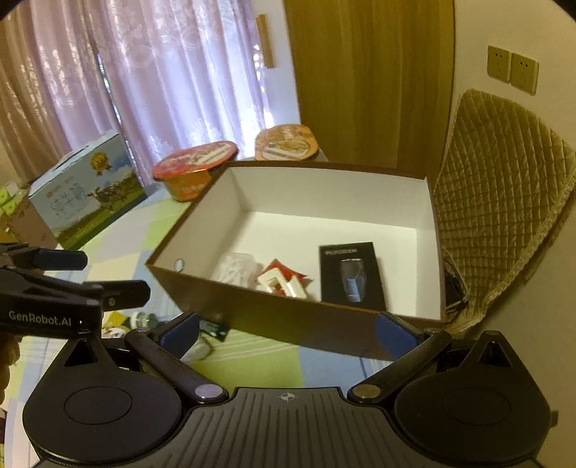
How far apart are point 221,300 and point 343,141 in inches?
23.25

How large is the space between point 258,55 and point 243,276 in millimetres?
1268

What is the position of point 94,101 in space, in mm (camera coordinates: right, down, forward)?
(-1047, -801, 1015)

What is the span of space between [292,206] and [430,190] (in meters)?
0.243

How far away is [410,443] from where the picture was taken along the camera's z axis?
0.039 meters

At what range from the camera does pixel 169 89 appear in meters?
1.144

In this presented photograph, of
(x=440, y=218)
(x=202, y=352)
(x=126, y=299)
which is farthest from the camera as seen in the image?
(x=440, y=218)

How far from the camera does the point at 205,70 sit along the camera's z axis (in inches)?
43.22

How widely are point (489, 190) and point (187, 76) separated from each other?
1.379 metres

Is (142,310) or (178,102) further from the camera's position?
(178,102)

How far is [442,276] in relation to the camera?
0.239 metres

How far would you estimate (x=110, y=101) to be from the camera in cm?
104.6

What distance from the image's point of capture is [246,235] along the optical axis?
0.480 meters

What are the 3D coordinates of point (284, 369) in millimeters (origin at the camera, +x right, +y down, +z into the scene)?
(-3, 148, 310)

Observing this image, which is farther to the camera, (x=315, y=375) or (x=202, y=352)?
(x=202, y=352)

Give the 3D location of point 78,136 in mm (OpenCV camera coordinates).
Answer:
(-1218, -660, 1118)

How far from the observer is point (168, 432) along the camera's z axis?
0.041 metres

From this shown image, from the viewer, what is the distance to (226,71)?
3.650 feet

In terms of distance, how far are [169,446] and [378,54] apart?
0.769 m

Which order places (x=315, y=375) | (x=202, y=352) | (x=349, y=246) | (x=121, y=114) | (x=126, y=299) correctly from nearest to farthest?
(x=126, y=299) → (x=315, y=375) → (x=202, y=352) → (x=349, y=246) → (x=121, y=114)

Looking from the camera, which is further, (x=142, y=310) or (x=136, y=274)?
(x=136, y=274)

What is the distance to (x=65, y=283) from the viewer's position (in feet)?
0.341

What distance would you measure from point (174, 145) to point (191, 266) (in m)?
1.260
